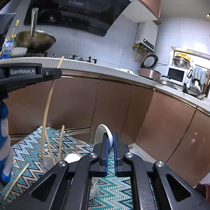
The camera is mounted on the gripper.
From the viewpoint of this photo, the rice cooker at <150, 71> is 1183 mm away.
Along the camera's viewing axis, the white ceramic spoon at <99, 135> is 129 mm out.
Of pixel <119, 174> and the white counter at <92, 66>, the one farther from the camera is the white counter at <92, 66>.
